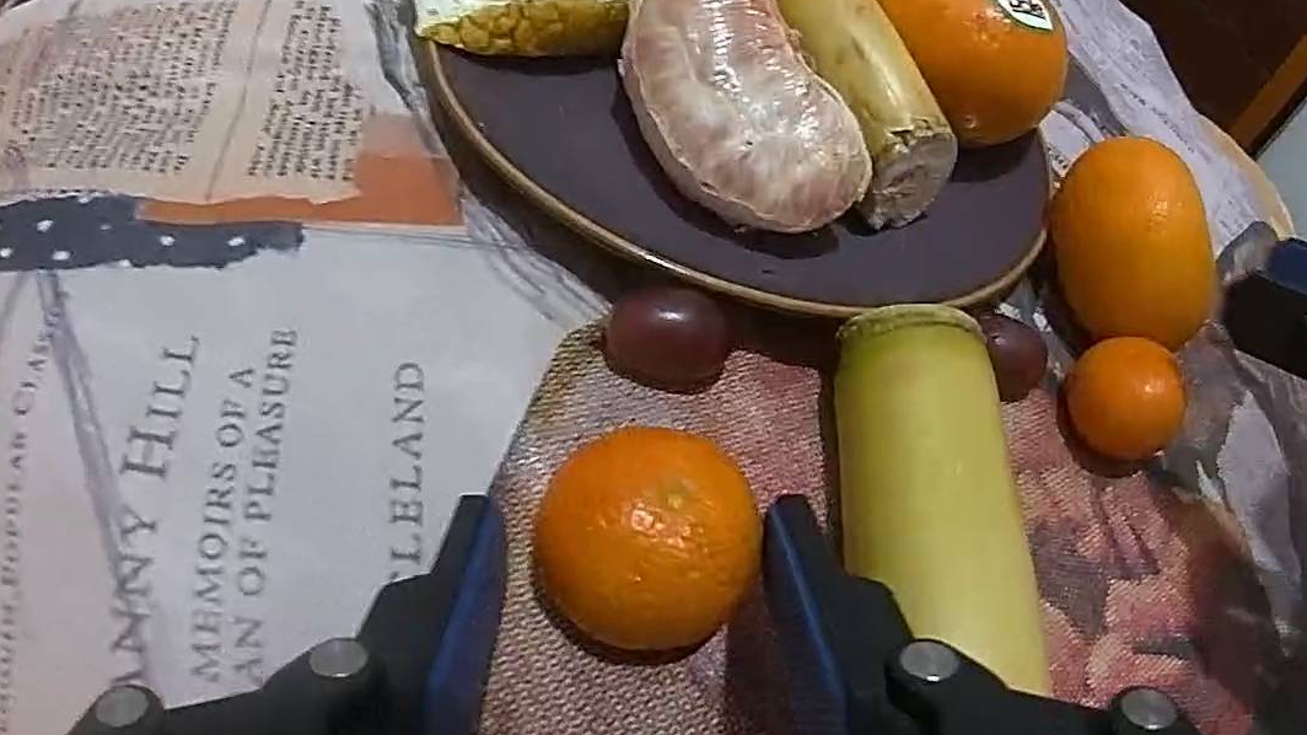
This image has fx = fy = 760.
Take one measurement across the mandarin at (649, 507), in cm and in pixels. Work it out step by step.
Actual size ≈ 3.6 cm
Edge pixels: (636, 656), (657, 427)
Size in pixels = √((657 - 636)² + (656 - 427)²) = 230 px
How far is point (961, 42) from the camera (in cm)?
18.2
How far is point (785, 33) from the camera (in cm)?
17.4
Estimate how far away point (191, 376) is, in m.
0.12
